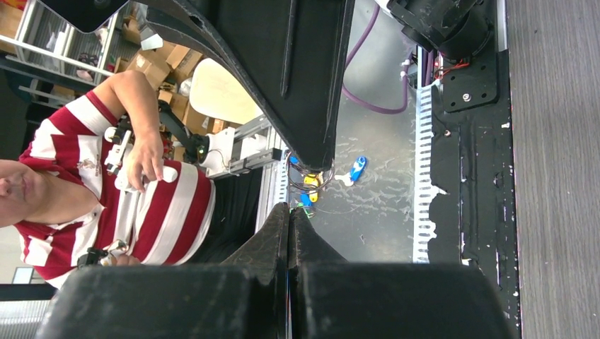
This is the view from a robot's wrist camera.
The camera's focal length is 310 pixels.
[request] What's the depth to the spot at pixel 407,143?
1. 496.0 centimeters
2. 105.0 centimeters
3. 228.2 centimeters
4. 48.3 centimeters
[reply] 4
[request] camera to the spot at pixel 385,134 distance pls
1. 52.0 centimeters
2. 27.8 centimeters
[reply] 1
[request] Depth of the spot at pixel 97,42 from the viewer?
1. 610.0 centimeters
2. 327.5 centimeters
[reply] 2
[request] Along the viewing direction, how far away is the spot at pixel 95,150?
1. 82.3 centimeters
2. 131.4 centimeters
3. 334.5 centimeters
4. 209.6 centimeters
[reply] 1
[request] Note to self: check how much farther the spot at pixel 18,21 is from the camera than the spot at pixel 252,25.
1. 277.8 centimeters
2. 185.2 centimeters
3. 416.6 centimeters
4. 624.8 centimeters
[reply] 1
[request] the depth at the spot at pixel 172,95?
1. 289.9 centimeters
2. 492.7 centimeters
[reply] 1
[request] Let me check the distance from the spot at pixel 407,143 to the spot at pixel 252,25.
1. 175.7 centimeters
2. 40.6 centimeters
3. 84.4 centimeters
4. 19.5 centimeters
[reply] 2
